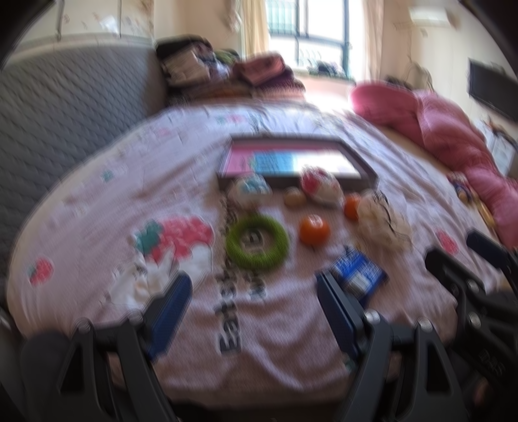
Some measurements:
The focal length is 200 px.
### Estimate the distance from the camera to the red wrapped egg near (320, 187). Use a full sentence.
The red wrapped egg near (320, 187) lies at roughly 27.7 cm from the camera.

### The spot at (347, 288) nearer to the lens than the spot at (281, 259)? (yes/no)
yes

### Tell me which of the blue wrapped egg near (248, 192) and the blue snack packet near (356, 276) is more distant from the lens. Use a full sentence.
Between the blue wrapped egg near (248, 192) and the blue snack packet near (356, 276), the greater distance from the camera belongs to the blue wrapped egg.

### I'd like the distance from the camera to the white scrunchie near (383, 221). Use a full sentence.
From the lens, the white scrunchie near (383, 221) is about 21.5 cm away.

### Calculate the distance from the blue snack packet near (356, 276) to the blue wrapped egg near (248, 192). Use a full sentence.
The blue snack packet near (356, 276) and the blue wrapped egg near (248, 192) are 16.4 cm apart.

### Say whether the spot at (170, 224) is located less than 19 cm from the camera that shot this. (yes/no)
no

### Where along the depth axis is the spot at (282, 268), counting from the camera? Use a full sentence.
The picture puts the spot at (282, 268) at a depth of 22.3 cm.

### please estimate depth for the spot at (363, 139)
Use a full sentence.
The spot at (363, 139) has a depth from the camera of 57.3 cm.

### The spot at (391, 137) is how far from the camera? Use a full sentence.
Measured from the camera, the spot at (391, 137) is 66.2 cm away.

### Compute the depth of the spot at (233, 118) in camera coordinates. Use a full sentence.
The z-distance from the camera to the spot at (233, 118) is 69.1 cm.

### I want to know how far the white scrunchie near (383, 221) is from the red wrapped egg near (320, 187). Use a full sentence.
The 3D distance between the white scrunchie near (383, 221) and the red wrapped egg near (320, 187) comes to 10.3 cm.

